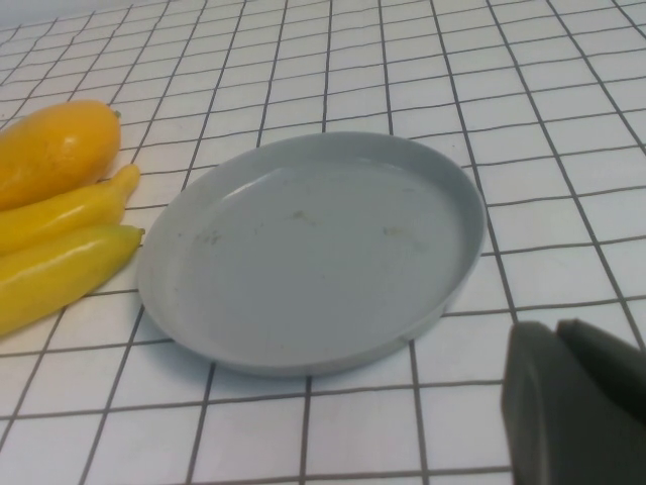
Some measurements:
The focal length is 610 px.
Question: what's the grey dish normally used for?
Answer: It's normally used for holding or serving food.

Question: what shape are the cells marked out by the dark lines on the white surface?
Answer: They're four-sided, like squares in a grid.

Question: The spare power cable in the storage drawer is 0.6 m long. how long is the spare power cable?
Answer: 0.6 m

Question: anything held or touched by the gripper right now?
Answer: no, nothing

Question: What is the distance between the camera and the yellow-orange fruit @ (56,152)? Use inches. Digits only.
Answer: 16.0

